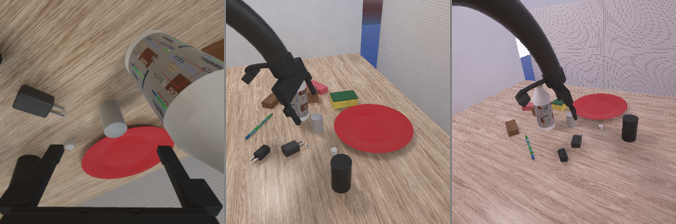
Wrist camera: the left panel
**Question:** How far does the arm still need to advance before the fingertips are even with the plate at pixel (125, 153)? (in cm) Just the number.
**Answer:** 15

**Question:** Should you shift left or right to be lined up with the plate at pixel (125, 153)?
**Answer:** right

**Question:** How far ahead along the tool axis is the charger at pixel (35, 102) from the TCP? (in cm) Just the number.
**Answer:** 4

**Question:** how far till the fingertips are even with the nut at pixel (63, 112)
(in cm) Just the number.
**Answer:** 7

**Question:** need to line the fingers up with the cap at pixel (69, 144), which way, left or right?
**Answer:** left

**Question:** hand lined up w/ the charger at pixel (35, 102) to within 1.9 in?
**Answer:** no

